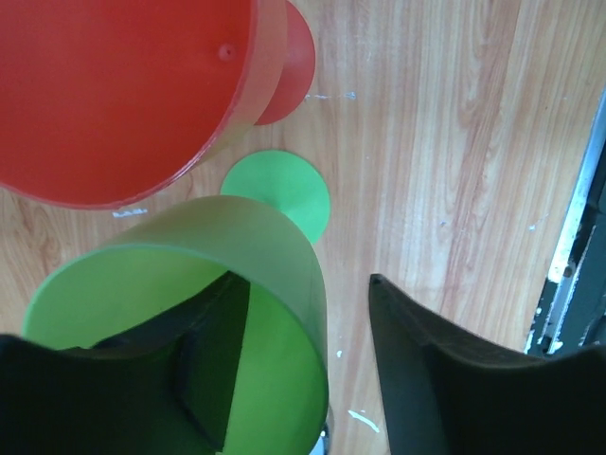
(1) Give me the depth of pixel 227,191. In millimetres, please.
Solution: That's 245 millimetres.
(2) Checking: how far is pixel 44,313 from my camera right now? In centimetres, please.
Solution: Roughly 9.5 centimetres from the viewpoint.
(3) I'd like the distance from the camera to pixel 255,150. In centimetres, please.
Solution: 23.8 centimetres from the camera.
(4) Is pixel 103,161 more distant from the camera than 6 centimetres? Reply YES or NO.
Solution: YES
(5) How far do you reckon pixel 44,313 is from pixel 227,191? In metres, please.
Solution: Roughly 0.158 metres.
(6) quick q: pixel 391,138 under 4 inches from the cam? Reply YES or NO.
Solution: NO
